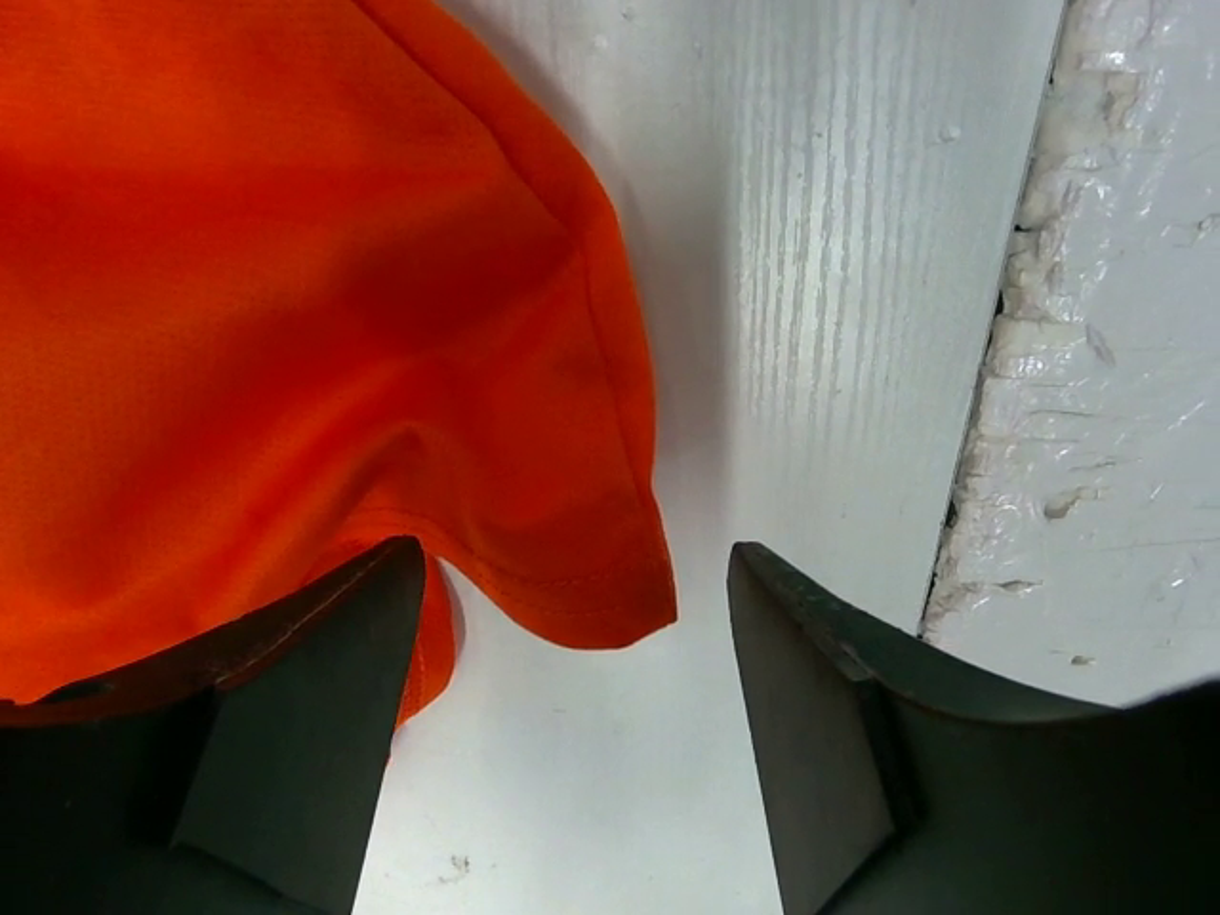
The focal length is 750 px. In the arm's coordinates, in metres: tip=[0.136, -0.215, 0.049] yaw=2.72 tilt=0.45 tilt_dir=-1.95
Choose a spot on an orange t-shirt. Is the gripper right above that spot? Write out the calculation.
Orange t-shirt: at (288, 286)
Spot straight below the gripper: (574, 553)
Offset right in the picture ≈ -0.050 m
Offset up in the picture ≈ 0.052 m
Picture right, in the arm's axes = (cos(yaw), sin(yaw)) = (cos(2.72), sin(2.72)) = (-0.912, 0.409)
Picture up, in the arm's axes = (-sin(yaw), cos(yaw)) = (-0.409, -0.912)
Move = offset right × picture right + offset up × picture up = -0.050 × (-0.912, 0.409) + 0.052 × (-0.409, -0.912) = (0.024, -0.068) m
New position = tip + move = (0.136, -0.215) + (0.024, -0.068) = (0.160, -0.283) m
Distance to move = √(0.024² + (-0.068)²) = 0.072 m
Lined up (within 0.02 m)? 0.072 ≥ 0.02, so no
